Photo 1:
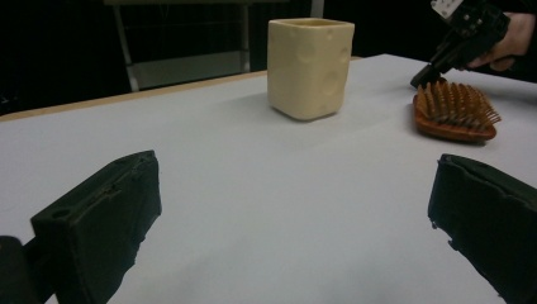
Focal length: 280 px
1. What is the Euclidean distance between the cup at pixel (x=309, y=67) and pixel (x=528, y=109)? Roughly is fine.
0.34 m
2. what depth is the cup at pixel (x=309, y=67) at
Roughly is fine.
0.31 m
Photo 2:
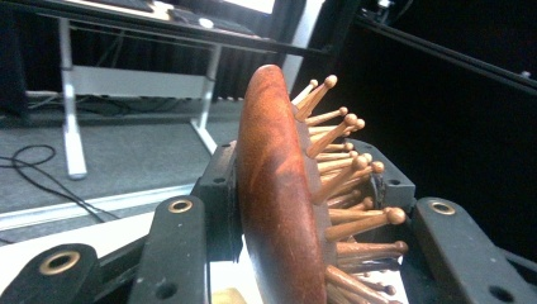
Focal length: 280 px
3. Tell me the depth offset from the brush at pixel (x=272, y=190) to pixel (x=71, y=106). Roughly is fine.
1.33 m
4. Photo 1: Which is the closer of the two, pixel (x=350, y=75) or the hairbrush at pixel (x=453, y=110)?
the hairbrush at pixel (x=453, y=110)
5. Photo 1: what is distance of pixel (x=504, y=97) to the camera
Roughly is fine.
0.43 m
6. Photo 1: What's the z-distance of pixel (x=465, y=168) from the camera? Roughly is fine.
0.08 m
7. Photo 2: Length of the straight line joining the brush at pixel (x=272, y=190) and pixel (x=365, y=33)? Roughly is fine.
1.47 m
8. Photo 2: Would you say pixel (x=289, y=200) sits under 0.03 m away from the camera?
no
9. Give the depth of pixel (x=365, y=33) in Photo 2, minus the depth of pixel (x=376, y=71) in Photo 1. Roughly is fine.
0.76 m
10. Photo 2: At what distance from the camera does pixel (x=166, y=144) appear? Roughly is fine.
1.69 m
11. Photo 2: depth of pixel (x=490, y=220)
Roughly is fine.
0.94 m
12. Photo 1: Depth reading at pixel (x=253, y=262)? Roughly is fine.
0.17 m
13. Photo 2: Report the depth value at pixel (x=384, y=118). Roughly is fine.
1.24 m
